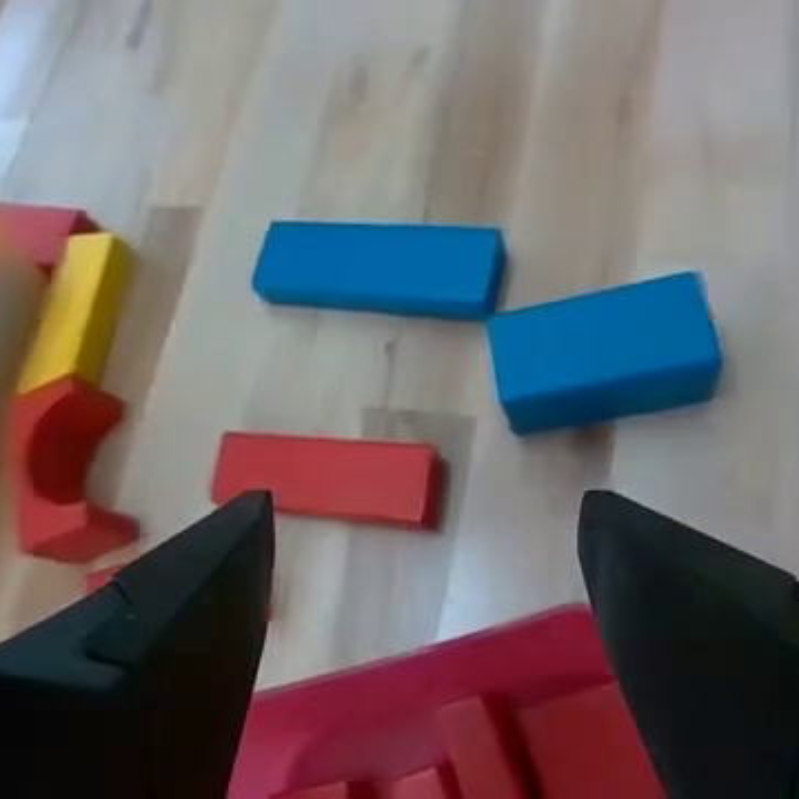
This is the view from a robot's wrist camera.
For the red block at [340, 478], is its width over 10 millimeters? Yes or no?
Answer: Yes
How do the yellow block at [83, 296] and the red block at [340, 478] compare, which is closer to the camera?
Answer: red block
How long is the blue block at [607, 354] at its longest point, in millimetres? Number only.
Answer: 60
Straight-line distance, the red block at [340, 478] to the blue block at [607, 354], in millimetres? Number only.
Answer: 88
